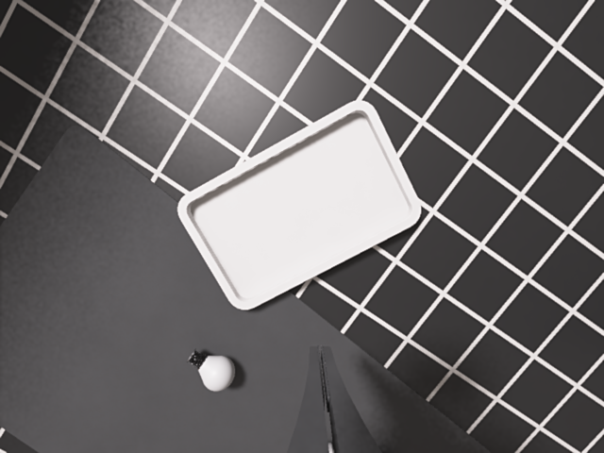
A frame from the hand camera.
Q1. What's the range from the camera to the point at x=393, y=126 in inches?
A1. 8.3

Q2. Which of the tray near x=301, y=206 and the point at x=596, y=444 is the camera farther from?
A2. point at x=596, y=444

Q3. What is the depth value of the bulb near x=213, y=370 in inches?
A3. 8.3

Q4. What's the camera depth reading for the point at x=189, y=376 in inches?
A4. 9.3

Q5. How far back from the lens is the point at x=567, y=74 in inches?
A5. 8.0

